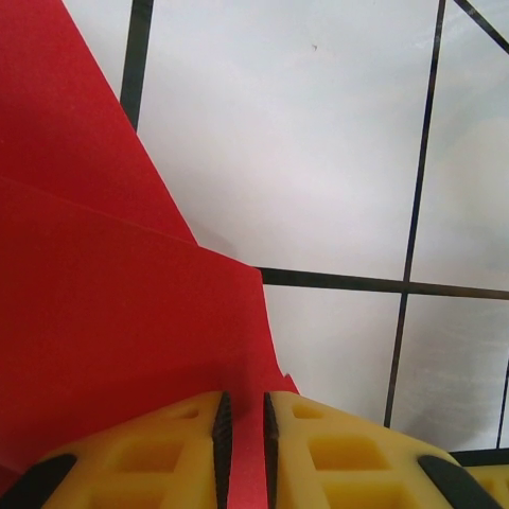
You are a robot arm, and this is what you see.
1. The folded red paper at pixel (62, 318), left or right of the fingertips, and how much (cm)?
Left by 3.0 cm
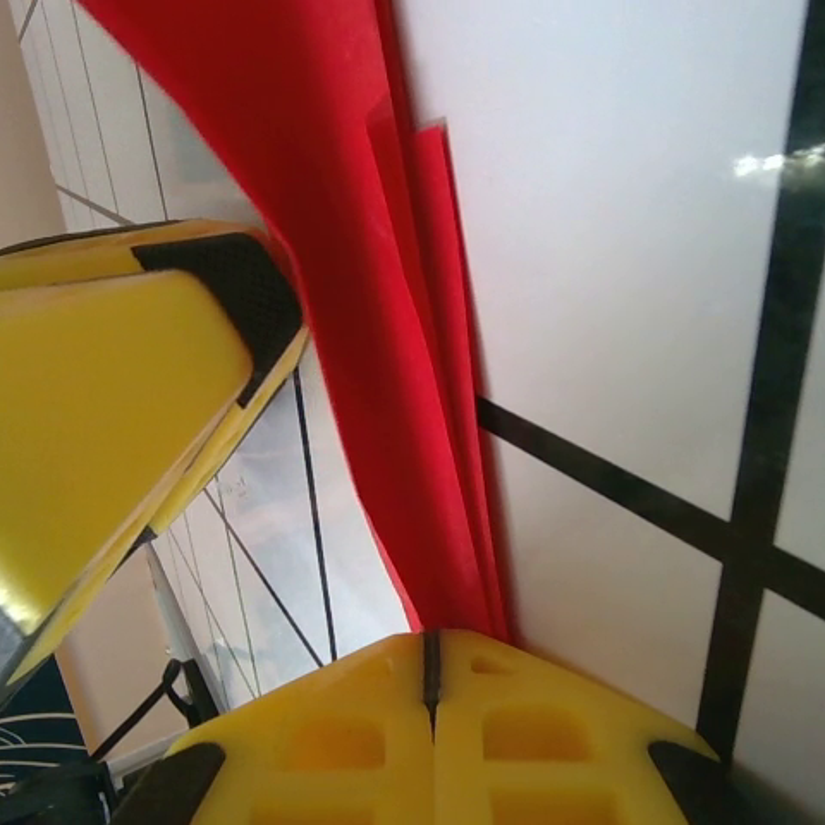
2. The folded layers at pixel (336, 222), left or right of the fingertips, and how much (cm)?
Left by 1.3 cm
